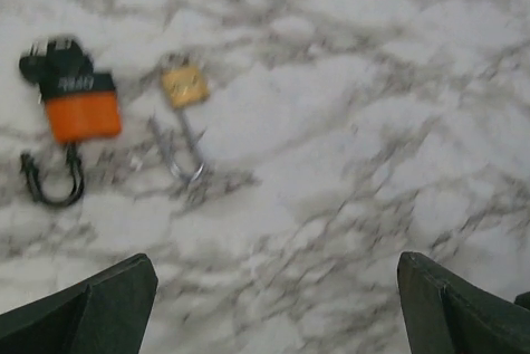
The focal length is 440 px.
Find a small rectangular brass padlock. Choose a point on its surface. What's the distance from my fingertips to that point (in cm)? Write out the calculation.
Where the fingertips would meet: pixel (275, 262), depth ~ 14.9 cm
Small rectangular brass padlock: pixel (184, 84), depth ~ 32.1 cm
Forward = object depth - fingertip depth = 32.1 - 14.9 = 17.2 cm
Right of the fingertips ~ -7.5 cm
Down from the fingertips ~ -10.9 cm
Distance = sqrt(forward**2 + right**2 + down**2) = sqrt(17.2**2 + (-7.5)**2 + (-10.9)**2) = 21.7 cm
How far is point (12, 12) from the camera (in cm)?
29.8
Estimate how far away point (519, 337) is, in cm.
7.6
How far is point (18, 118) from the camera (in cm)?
28.4
